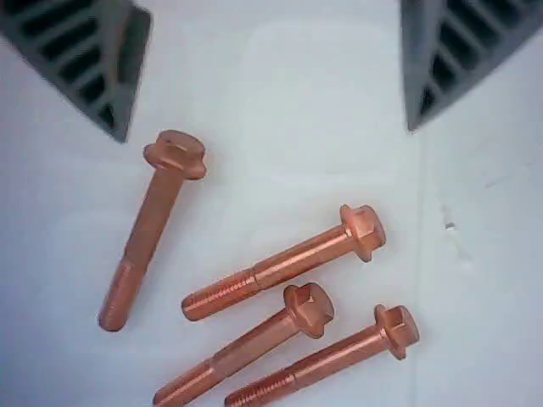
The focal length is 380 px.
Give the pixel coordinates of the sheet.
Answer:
(475, 254)

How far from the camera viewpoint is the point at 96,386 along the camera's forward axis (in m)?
0.236
